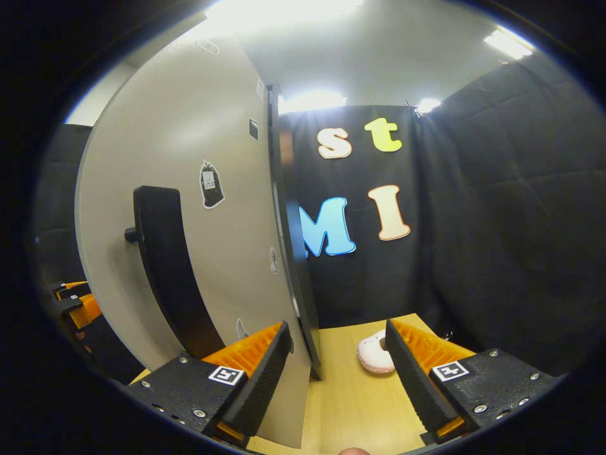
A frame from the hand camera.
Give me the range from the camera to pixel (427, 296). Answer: approximately 33.5 inches
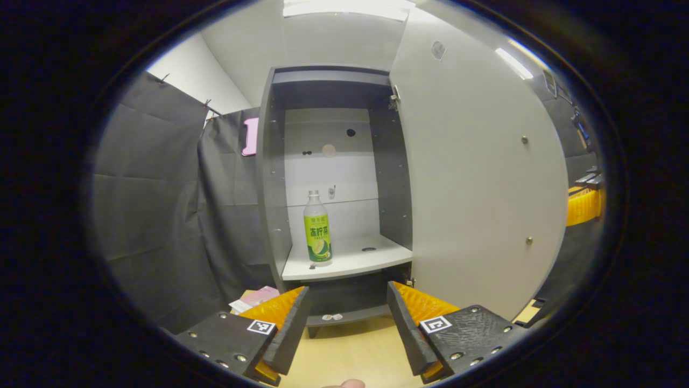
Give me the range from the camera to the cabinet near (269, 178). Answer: approximately 16.2 inches
